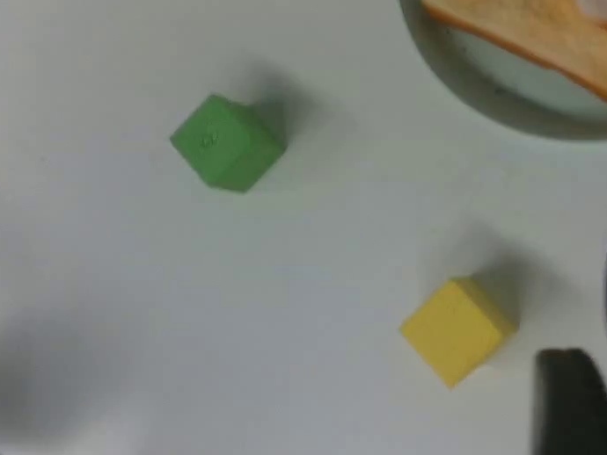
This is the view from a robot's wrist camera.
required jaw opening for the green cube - 4.7 cm
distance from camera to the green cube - 38.8 cm
